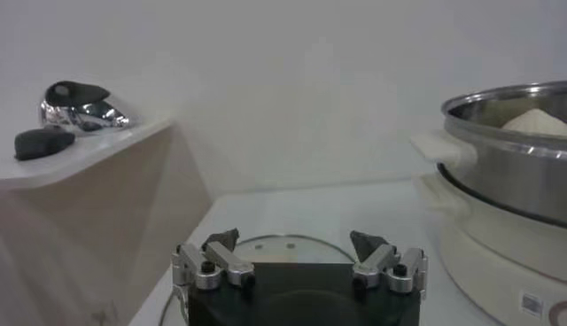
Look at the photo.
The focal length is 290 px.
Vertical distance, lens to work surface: 11.9 inches
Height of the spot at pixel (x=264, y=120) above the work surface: 6.6 inches
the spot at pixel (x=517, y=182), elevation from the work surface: 6.9 inches
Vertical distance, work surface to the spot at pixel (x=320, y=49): 11.8 inches
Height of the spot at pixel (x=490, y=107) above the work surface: 7.8 inches
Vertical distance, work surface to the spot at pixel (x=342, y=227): 0.0 inches
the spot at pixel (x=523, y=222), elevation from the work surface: 5.5 inches
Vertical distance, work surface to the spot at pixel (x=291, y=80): 9.7 inches
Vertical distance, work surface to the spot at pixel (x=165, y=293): 0.0 inches
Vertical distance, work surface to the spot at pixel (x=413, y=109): 6.3 inches
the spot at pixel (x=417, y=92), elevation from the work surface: 7.7 inches
